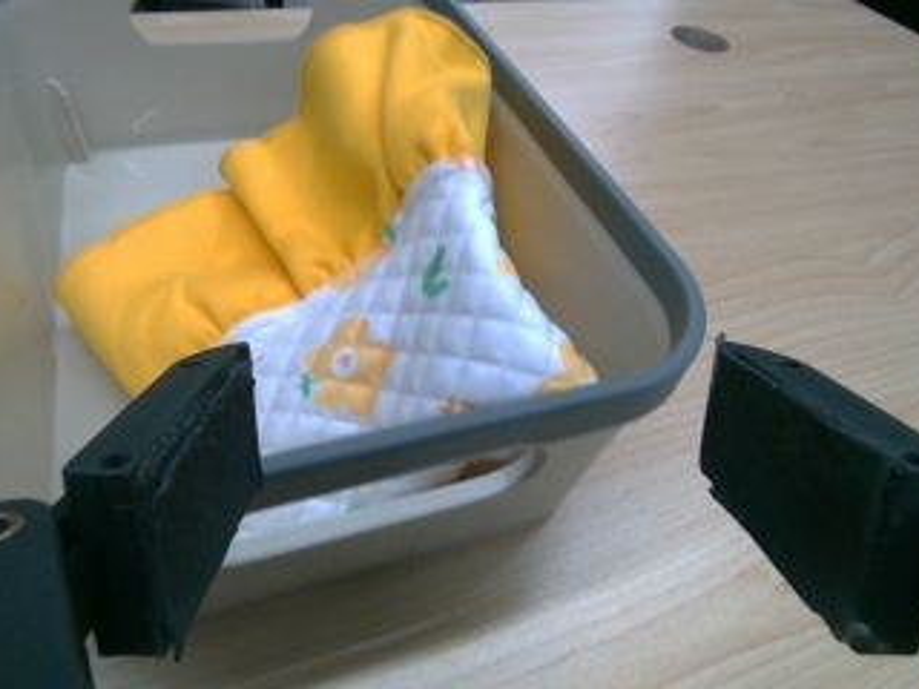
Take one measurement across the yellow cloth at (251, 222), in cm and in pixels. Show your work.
True size ≈ 17.1 cm
Opposite edges: (95, 352), (469, 42)
Size in pixels = √((469 - 95)² + (352 - 42)²) = 486 px
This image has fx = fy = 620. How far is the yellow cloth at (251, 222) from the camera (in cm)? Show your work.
Distance from the camera = focal length × true size / size in pixels = 620 × 17.1 / 486 = 21.8 cm
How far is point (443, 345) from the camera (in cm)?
16.6
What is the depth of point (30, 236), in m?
0.231
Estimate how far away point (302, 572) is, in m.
0.172
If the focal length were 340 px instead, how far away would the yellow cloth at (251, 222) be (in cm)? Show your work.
Distance from the camera = focal length × true size / size in pixels = 340 × 17.1 / 486 = 12.0 cm
